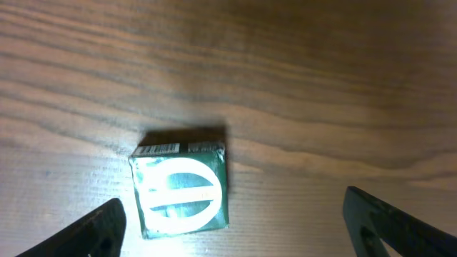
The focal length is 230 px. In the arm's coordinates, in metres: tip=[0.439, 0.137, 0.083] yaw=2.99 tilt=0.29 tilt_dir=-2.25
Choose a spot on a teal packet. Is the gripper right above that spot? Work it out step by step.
Teal packet: pixel (178, 170)
Where the gripper would land: (213, 165)
Gap right in the image ≈ -0.022 m
Gap up in the image ≈ -0.002 m
Image right, in the arm's axes = (cos(yaw), sin(yaw)) = (cos(2.99), sin(2.99)) = (-0.989, 0.151)
Image up, in the arm's axes = (-sin(yaw), cos(yaw)) = (-0.151, -0.989)
Move = gap right × image right + gap up × image up = -0.022 × (-0.989, 0.151) + (-0.002) × (-0.151, -0.989) = (0.022, -0.001) m
New position = tip + move = (0.439, 0.137) + (0.022, -0.001) = (0.461, 0.136) m
Distance to move = √(0.022² + (-0.001)²) = 0.022 m
Lined up (within 0.02 m)? 0.022 ≥ 0.02, so no
